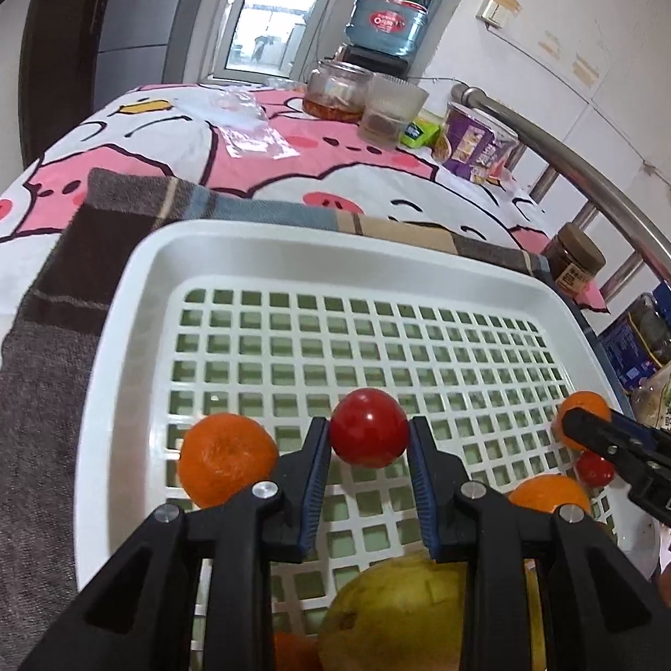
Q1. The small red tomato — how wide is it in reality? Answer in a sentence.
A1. The real width of the small red tomato is roughly 2.7cm.

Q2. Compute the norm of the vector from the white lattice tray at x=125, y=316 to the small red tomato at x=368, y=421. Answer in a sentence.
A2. As the crow flies, the white lattice tray to the small red tomato is 10.9cm.

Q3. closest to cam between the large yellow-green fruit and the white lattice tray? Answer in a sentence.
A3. Checking the large yellow-green fruit against the white lattice tray, the one with less depth is the large yellow-green fruit.

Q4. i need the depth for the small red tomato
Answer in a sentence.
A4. The range from the camera to the small red tomato is 10.8cm.

